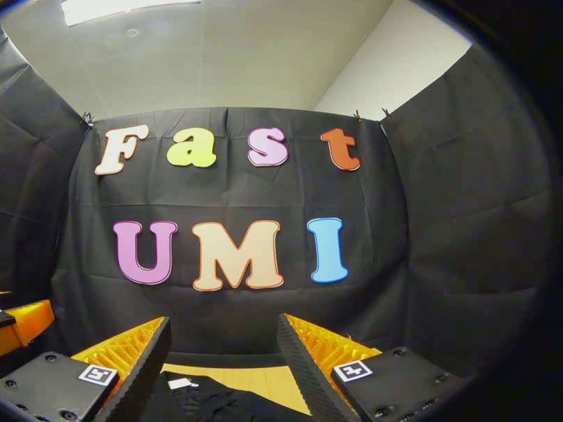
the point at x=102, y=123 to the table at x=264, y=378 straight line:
1.604 metres
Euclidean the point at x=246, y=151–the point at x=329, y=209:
0.484 metres
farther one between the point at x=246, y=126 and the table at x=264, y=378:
The point at x=246, y=126
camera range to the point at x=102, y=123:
0.919 metres
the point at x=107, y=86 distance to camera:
1.571 metres
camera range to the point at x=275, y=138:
1.110 metres
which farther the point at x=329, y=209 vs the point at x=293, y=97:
The point at x=293, y=97
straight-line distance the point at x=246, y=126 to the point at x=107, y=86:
1.953 metres
